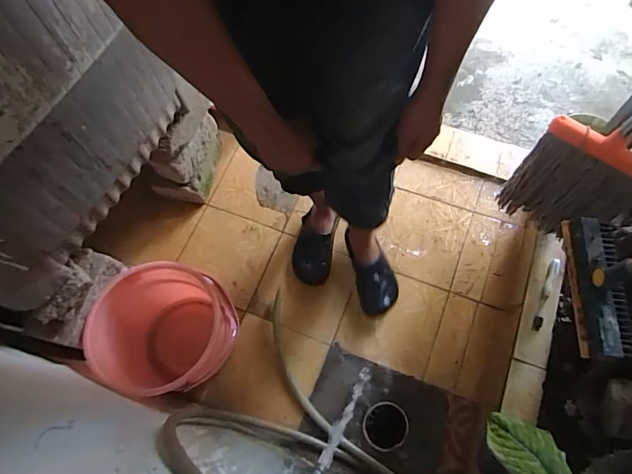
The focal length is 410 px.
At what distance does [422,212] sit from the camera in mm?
1175

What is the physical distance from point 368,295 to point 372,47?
0.656 metres

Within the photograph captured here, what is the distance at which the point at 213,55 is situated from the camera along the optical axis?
17.89 inches

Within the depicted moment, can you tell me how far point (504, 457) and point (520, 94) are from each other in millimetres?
1278

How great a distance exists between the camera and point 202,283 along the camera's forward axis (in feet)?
3.113

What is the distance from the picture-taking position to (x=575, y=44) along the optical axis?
4.731 feet

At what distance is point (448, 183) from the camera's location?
1196 mm

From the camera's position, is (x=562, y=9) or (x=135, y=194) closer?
(x=135, y=194)

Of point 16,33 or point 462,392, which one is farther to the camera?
point 462,392

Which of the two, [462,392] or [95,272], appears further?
[462,392]

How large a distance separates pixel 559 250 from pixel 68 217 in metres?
1.072

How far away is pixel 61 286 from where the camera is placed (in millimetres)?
819

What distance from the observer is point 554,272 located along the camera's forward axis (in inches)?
38.47

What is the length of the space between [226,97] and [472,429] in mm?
920

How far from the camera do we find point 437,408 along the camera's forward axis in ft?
3.260

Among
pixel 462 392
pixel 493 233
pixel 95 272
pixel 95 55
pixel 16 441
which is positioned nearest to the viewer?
pixel 16 441

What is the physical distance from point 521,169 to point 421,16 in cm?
51.0

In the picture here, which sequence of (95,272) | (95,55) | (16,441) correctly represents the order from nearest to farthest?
(16,441), (95,55), (95,272)

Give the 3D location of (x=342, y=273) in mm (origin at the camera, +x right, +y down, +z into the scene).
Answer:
(75, 99, 1119)

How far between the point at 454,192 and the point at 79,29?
3.147 ft

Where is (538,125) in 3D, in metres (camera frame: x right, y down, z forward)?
(0.735, -0.367, 1.321)

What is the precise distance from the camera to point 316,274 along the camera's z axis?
112.2 centimetres

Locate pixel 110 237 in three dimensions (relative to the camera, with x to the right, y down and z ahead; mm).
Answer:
(-533, 1, 1095)
